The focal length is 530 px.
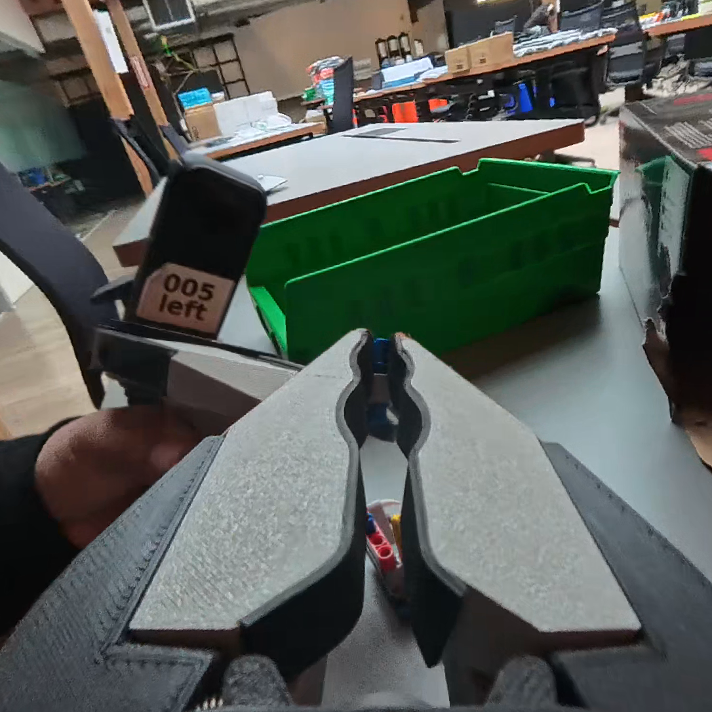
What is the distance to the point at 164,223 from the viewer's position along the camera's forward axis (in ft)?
0.813

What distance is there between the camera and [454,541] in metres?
0.073

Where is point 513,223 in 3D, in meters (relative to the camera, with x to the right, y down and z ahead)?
(0.120, -0.097, 0.399)

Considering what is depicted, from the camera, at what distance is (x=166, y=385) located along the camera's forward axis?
0.169m

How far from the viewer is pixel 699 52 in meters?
1.924

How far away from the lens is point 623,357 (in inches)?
14.46

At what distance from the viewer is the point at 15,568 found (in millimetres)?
246

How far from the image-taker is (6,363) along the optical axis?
316.1 centimetres

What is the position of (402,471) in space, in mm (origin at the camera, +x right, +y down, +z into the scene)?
(30, 73, 320)

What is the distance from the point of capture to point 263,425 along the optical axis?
0.099 meters

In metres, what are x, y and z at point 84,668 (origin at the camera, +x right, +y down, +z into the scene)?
(-0.031, 0.036, 0.060)

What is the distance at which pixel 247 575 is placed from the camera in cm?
7.0
